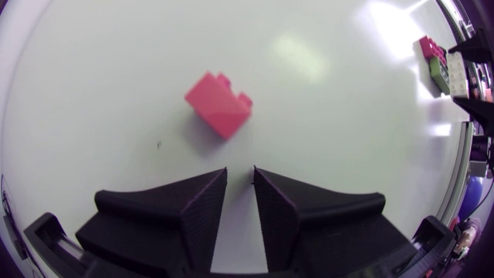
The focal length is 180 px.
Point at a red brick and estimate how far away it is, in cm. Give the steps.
Position in the image: (218, 104)
Endpoints: (197, 82), (243, 124)
Size in the image = √((243 − 197)² + (124 − 82)²) = 62 px
True size ≈ 3.2 cm
Distance = focal length × true size ÷ size in the image = 180 × 3.2 ÷ 62 = 9.3 cm
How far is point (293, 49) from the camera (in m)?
0.120
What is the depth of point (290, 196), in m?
0.064
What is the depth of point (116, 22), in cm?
11.9
